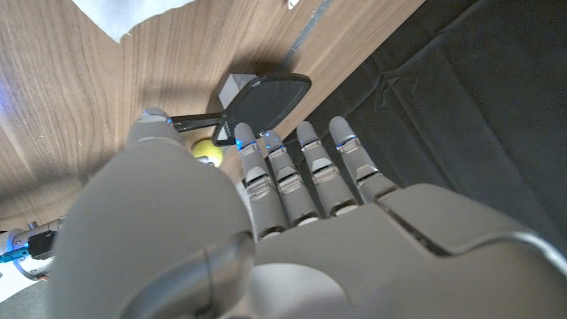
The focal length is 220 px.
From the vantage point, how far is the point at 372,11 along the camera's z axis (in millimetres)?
397

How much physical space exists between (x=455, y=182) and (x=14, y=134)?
71.1cm

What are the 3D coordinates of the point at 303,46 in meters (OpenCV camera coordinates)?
(0.032, -0.176, 0.388)

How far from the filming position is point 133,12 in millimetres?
212

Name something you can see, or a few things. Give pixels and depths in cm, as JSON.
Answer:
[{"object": "ball", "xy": [205, 151], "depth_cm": 46.4}]

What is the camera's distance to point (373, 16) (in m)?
0.41

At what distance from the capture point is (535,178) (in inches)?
15.25

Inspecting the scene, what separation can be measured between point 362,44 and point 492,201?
38.0 centimetres

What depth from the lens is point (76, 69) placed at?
9.11 inches

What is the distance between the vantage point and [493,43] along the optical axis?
39.2 centimetres

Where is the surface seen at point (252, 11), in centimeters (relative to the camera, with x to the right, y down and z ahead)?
(-3.8, -16.5, 27.8)

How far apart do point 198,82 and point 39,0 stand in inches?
6.95

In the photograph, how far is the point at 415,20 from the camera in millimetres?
465

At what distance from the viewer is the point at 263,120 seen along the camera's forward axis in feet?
1.36

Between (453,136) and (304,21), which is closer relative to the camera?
(304,21)

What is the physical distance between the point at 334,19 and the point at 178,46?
9.51 inches

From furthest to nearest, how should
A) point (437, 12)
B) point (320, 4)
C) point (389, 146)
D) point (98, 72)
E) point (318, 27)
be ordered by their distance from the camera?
point (389, 146) > point (437, 12) > point (318, 27) > point (320, 4) > point (98, 72)

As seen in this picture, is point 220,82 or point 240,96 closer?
point 240,96
